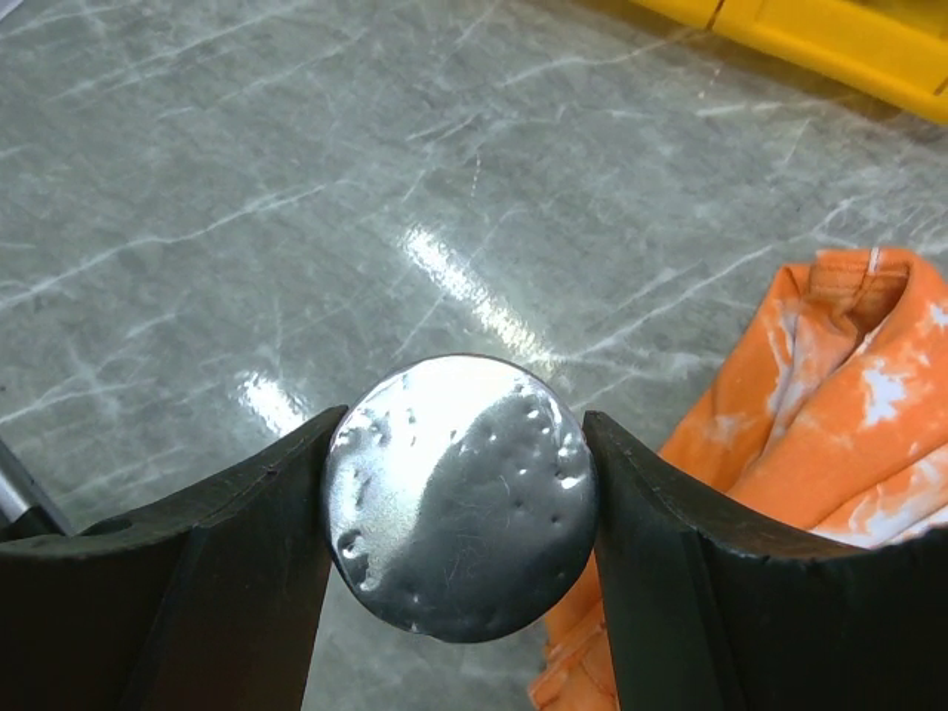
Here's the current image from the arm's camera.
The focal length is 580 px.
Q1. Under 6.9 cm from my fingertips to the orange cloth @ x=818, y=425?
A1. no

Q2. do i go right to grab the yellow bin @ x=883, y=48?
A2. yes

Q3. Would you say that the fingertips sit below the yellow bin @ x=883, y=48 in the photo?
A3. yes

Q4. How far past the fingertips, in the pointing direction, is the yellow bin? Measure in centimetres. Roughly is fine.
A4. 19 cm

